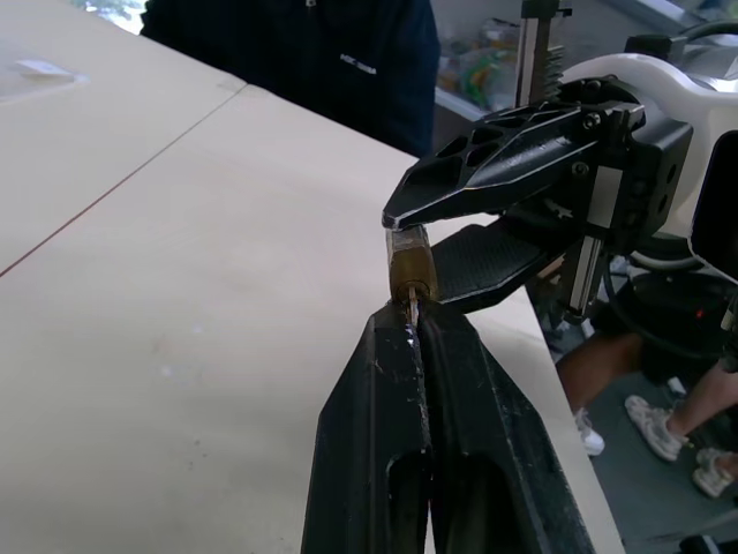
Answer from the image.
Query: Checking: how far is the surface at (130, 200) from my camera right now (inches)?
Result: Around 12.2 inches.
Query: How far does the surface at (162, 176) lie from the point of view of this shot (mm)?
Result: Around 349 millimeters.
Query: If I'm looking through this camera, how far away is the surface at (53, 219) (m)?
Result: Around 0.264 meters.
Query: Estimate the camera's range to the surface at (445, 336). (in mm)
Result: Around 76 millimeters.
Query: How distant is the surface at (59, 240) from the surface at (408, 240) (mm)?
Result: Around 241 millimeters.
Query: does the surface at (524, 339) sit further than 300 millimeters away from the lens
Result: Yes.
